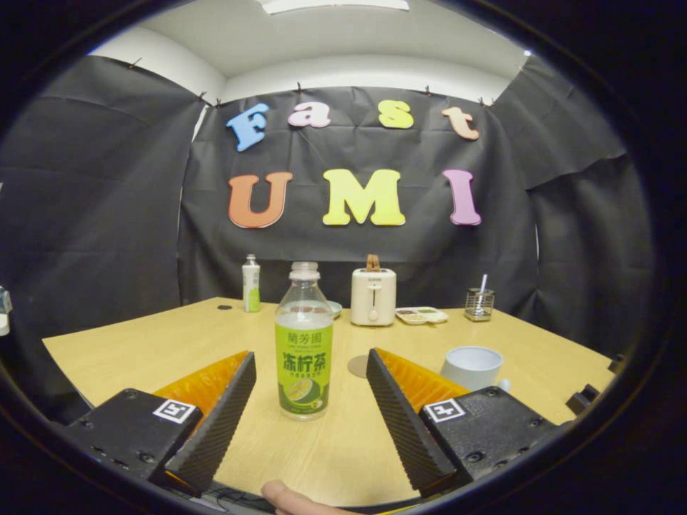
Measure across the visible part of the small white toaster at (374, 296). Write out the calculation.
True span ≈ 11.8 cm
Opposite edges: (351, 296), (395, 297)
Apparent span = √((395 - 351)² + (297 - 296)²) = 44 px
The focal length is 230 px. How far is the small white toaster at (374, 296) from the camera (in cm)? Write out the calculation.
Depth = focal length × true span / apparent span = 230 × 11.8 / 44 = 61.7 cm
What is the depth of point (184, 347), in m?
0.372
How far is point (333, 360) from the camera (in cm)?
37.2
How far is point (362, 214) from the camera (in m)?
0.900
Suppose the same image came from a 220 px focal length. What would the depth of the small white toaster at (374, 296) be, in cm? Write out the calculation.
Depth = focal length × true span / apparent span = 220 × 11.8 / 44 = 59.0 cm
